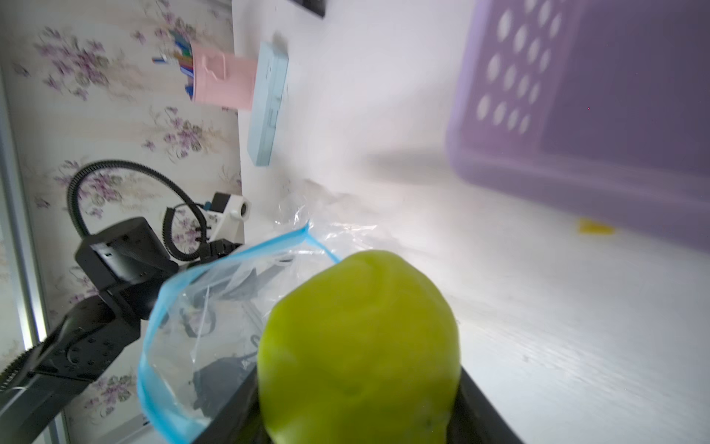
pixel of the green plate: No green plate in this image.
tool-frame planar fingertip move to the purple perforated basket seen at [577, 116]: 117 mm to the right and 75 mm up.
